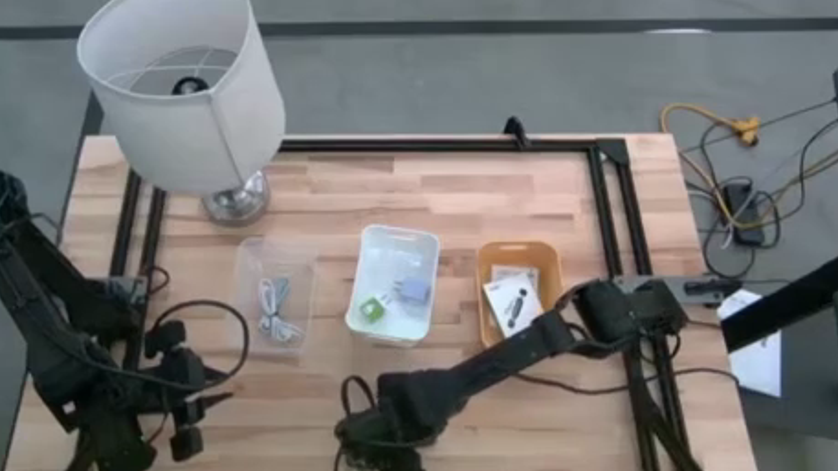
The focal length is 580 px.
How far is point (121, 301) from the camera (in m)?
0.93
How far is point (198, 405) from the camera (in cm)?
77.9
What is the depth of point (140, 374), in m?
0.74
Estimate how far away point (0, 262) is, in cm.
65.7
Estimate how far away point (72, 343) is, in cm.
65.3
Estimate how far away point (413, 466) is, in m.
0.86
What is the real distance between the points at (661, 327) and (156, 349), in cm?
74.6
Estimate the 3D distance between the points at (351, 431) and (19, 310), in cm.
41.6
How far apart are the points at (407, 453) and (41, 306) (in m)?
0.54
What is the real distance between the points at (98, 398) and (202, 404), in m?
0.14
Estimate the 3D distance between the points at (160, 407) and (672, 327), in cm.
75.5
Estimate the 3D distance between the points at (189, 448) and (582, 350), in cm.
49.7
